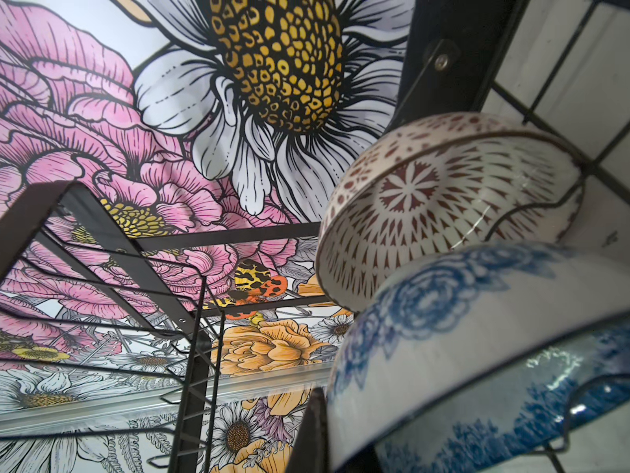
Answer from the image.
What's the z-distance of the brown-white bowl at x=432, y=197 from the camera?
About 0.150 m
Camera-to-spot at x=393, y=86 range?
About 0.198 m
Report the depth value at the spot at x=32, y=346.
About 0.419 m
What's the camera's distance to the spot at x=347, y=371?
About 0.069 m
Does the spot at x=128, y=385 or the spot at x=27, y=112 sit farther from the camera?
The spot at x=128, y=385
